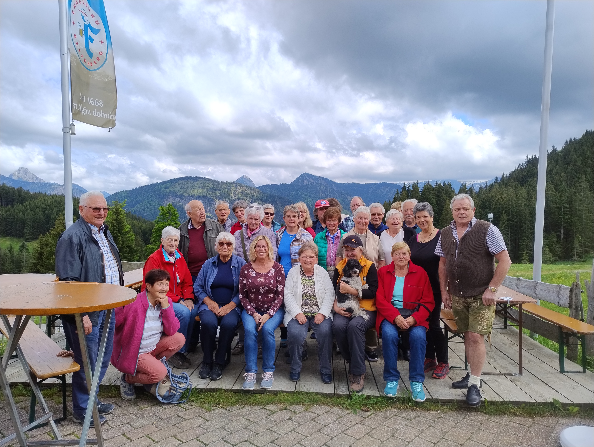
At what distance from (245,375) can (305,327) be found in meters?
0.79

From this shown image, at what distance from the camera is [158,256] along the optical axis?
4422mm

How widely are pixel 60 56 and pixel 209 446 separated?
5393 millimetres

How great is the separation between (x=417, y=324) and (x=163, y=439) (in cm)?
255

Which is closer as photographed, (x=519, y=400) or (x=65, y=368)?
(x=65, y=368)

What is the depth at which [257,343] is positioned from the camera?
3947 mm

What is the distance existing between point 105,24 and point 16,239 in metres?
91.9

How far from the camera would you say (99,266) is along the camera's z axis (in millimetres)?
3240

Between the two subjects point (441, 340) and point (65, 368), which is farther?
point (441, 340)

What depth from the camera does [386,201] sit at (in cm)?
6669

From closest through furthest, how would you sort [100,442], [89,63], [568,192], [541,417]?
[100,442] → [541,417] → [89,63] → [568,192]

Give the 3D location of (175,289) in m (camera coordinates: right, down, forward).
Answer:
(-1.50, 0.82, 4.49)

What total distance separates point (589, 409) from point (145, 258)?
56.2 m

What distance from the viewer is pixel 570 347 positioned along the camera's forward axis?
463 centimetres

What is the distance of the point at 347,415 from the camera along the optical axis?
3348 mm

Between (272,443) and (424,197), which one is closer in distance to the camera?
(272,443)

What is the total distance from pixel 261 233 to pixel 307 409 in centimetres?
219

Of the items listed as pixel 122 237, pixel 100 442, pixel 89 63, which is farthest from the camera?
pixel 122 237

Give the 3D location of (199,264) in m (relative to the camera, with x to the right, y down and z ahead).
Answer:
(-1.30, 0.55, 4.86)

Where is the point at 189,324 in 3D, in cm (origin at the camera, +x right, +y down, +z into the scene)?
(-132, 124, 448)

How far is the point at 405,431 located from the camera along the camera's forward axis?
10.1ft

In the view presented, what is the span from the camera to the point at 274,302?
4.18 m

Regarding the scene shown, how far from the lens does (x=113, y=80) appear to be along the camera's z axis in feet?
18.6
